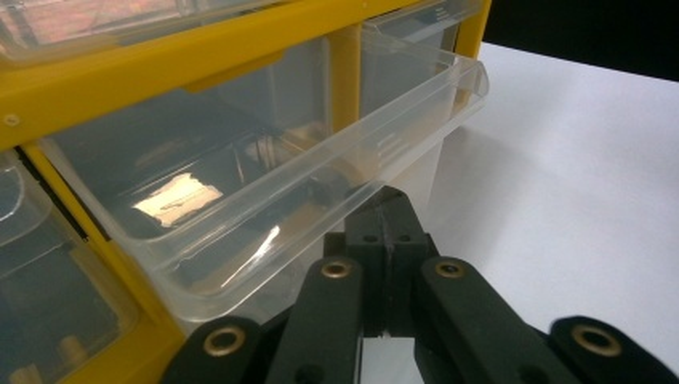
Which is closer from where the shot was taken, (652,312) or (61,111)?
(61,111)

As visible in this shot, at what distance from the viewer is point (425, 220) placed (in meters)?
0.206

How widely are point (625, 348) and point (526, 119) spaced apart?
0.278 m

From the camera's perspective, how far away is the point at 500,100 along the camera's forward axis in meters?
0.317

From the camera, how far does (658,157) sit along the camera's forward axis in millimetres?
252

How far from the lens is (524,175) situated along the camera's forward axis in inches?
9.39

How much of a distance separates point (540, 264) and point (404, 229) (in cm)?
13.9

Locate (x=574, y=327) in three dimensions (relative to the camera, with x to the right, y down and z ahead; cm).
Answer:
(3.9, 2.2, 5.7)

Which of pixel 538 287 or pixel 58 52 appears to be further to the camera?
pixel 538 287

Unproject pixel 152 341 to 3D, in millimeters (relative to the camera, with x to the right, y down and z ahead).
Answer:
(-70, 56, 128)

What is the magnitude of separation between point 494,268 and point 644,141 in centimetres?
19.5

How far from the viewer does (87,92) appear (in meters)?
0.083

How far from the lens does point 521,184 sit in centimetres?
23.1

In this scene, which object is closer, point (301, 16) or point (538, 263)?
point (301, 16)

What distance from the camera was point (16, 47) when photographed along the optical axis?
77 millimetres

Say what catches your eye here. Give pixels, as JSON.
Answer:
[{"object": "clear plastic drawer", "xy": [265, 208]}]

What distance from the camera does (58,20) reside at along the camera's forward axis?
0.270 feet

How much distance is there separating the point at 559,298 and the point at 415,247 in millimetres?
134
